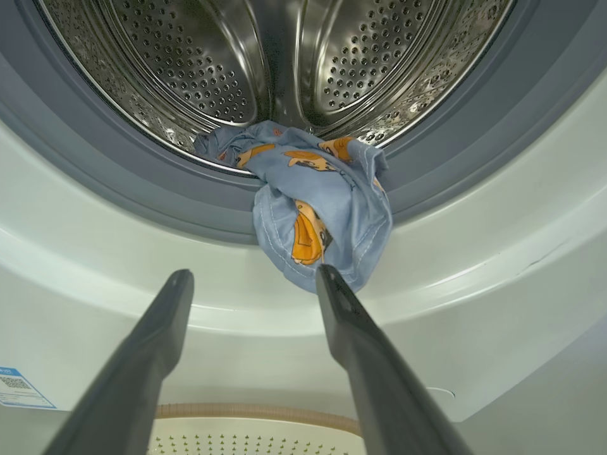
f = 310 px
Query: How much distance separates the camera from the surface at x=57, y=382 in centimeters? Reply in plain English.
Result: Roughly 28.3cm from the viewpoint.
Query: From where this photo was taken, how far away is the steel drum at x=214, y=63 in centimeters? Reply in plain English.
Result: 44.6cm.
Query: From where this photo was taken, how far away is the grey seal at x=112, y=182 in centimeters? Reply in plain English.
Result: 16.9cm, roughly.
